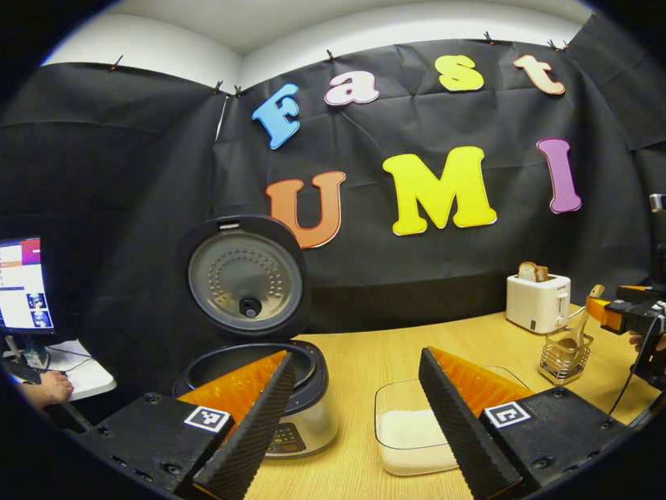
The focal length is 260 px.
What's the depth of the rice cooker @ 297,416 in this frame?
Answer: 206 mm
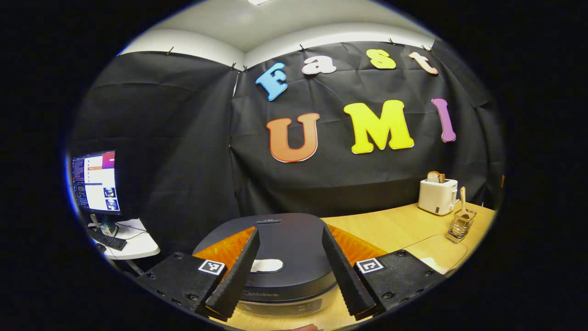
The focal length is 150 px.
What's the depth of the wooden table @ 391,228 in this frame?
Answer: 401 mm
